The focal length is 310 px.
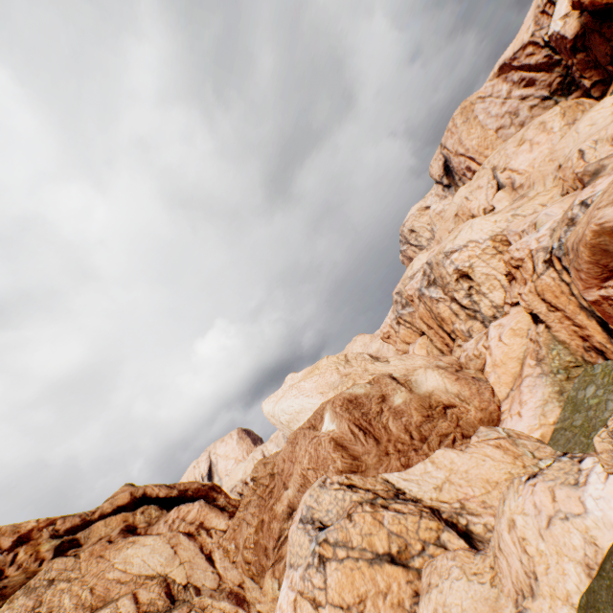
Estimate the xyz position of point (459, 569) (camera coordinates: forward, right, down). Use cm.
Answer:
(1277, 636, 1095)

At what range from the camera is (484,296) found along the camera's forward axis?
39.5 m

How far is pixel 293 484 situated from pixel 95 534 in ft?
59.6

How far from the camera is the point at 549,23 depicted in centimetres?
5509

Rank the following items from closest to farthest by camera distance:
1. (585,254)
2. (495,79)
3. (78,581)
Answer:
(585,254) → (78,581) → (495,79)

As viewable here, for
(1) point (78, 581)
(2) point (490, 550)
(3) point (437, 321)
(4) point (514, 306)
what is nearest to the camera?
(2) point (490, 550)

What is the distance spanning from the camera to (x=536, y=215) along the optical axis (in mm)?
32188

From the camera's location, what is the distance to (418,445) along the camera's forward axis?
22.4 m

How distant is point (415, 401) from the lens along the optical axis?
2528cm

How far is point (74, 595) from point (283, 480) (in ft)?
45.4

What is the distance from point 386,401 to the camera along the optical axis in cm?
2561

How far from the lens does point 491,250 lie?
124ft

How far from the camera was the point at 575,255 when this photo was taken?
21.7 ft

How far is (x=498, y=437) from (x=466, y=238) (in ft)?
88.4

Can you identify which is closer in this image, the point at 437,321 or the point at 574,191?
the point at 574,191

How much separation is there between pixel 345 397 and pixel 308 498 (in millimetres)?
8184

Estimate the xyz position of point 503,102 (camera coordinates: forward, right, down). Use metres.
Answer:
(71.75, 46.08, -47.65)

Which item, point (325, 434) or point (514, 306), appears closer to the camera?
point (325, 434)

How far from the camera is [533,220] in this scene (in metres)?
32.6

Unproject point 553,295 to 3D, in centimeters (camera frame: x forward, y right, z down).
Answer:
(2189, 1762, -79)

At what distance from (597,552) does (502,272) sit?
34686 millimetres

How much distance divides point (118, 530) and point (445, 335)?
45450 mm

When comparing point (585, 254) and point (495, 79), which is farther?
point (495, 79)
